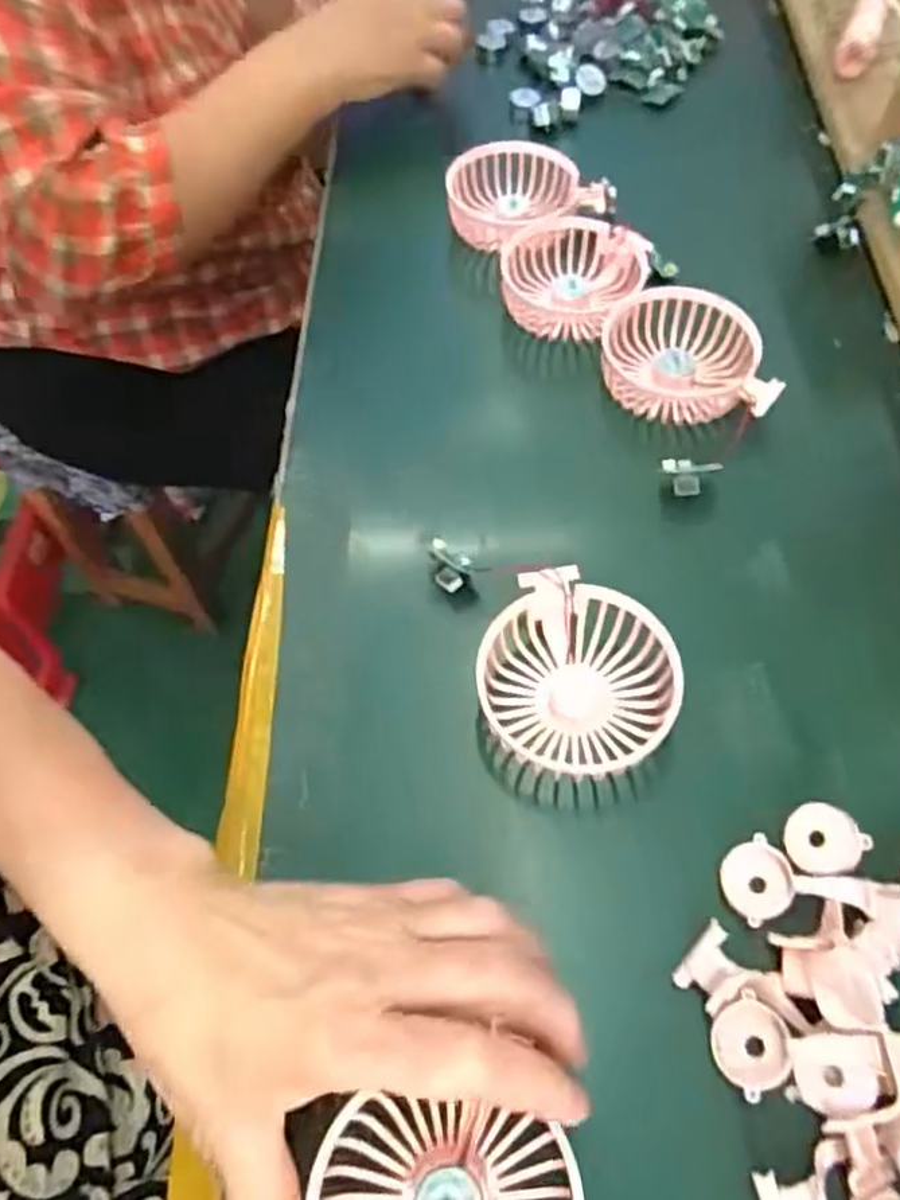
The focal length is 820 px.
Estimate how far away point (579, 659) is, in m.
0.370
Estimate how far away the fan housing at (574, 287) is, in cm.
52.3
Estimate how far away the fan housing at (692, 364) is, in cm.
49.2
